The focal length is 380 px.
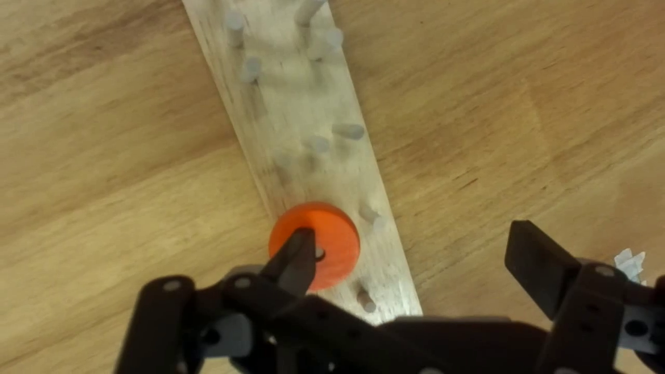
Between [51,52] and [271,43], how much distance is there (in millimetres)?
82

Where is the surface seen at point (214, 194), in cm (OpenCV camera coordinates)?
(-5.3, 0.2, 16.9)

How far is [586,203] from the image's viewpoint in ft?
0.725

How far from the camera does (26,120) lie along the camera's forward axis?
14.7cm

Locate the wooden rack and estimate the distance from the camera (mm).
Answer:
(291, 114), 162 mm

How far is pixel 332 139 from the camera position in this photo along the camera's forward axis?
17.0 centimetres

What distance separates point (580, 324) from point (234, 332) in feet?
0.291

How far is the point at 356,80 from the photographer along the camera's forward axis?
174 mm

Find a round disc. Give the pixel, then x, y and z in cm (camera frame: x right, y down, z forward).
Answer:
[337,259], at (0.2, 3.0, 16.3)

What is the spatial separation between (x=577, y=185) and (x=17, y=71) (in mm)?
271

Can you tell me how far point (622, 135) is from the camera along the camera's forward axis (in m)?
0.217

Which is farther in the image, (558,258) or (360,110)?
(360,110)

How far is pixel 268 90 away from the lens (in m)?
0.158

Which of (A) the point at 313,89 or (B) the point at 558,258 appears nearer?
(B) the point at 558,258

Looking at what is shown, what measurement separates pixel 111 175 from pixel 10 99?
0.044 meters

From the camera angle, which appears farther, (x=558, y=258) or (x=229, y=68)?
(x=229, y=68)

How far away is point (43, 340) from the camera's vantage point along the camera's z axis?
16.4cm

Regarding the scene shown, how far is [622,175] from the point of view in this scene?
0.223 m

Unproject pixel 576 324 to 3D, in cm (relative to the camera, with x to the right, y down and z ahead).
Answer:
(5.4, 3.0, 8.5)
